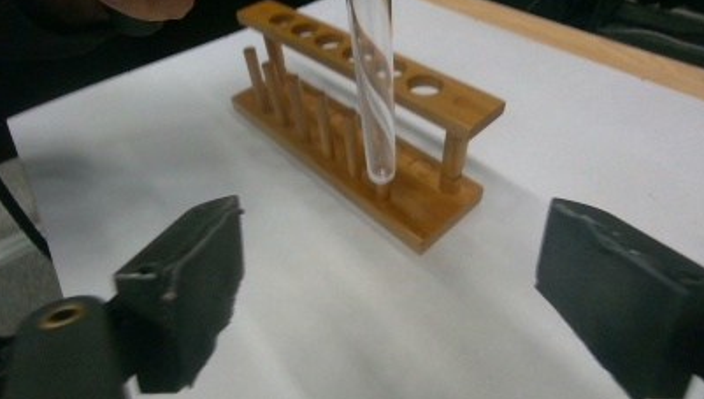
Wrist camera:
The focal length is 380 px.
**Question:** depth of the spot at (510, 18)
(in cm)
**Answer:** 51.5 cm.

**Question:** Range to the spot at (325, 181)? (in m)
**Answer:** 0.304 m.

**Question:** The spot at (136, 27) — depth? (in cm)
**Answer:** 19.3 cm.

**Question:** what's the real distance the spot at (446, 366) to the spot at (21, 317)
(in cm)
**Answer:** 119.3 cm.

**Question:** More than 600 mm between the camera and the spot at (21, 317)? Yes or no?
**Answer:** Yes.

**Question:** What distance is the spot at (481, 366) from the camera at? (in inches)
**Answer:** 8.0 in.

